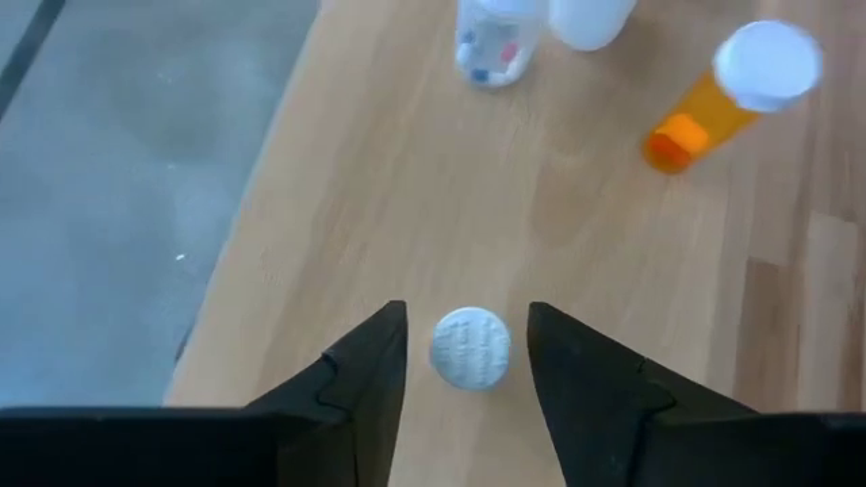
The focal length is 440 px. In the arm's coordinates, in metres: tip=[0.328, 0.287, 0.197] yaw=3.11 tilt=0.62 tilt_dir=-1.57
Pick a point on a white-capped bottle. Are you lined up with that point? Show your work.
White-capped bottle: at (471, 348)
Where the gripper would land if lowered vertically: (476, 323)
Error right in the image ≈ -0.002 m
Error up in the image ≈ -0.007 m
Image right, in the arm's axes = (cos(yaw), sin(yaw)) = (cos(3.11), sin(3.11)) = (-1.000, 0.032)
Image up, in the arm's axes = (-sin(yaw), cos(yaw)) = (-0.032, -1.000)
Move = error right · image right + error up · image up = -0.002 · (-1.000, 0.032) + (-0.007) · (-0.032, -1.000) = (0.002, 0.007) m
New position = tip + move = (0.328, 0.287) + (0.002, 0.007) = (0.330, 0.294) m
Length of the move = √(0.002² + 0.007²) = 0.007 m
Lined up (within 0.02 m)? 0.007 < 0.02, so yes
